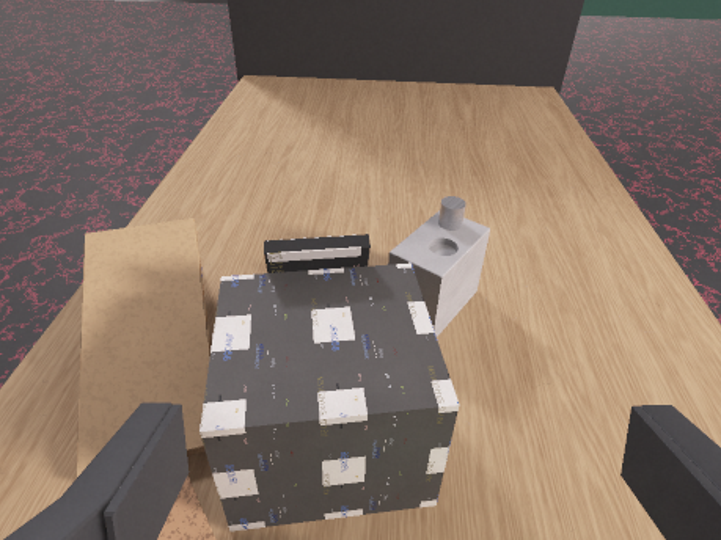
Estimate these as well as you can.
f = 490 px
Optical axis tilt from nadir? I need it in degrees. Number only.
50
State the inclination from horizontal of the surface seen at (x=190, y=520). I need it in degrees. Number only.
0
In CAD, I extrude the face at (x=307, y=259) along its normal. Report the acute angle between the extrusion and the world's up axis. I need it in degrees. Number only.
72
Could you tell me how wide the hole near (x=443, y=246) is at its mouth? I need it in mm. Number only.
21
